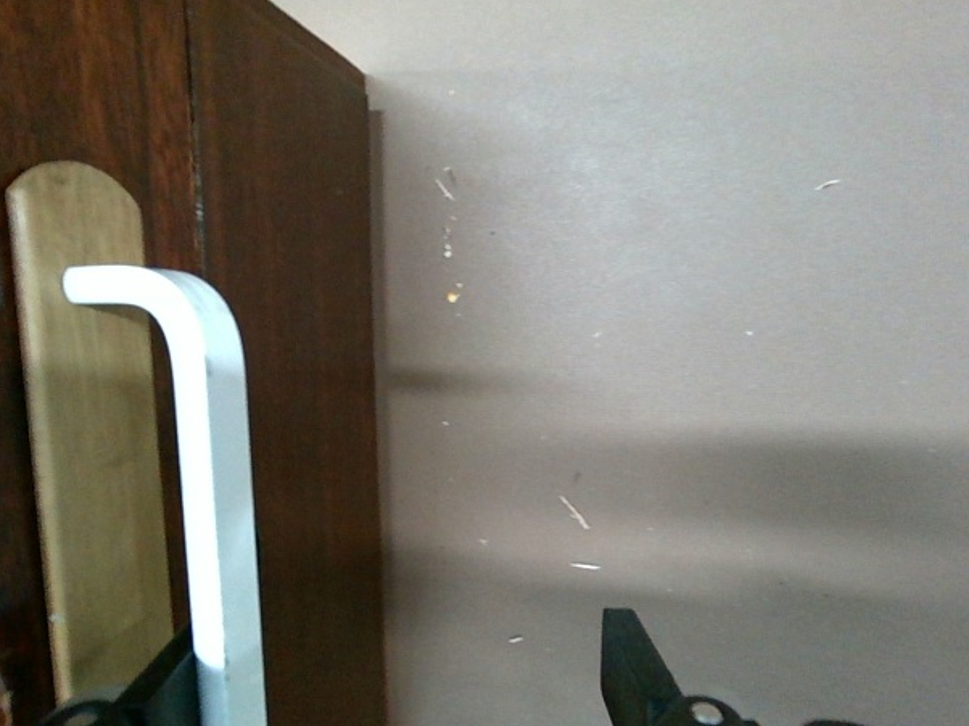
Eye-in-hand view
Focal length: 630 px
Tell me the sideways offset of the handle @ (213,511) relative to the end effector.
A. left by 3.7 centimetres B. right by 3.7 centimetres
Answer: A
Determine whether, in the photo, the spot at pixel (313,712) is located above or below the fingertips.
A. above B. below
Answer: B
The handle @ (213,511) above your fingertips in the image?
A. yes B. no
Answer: A
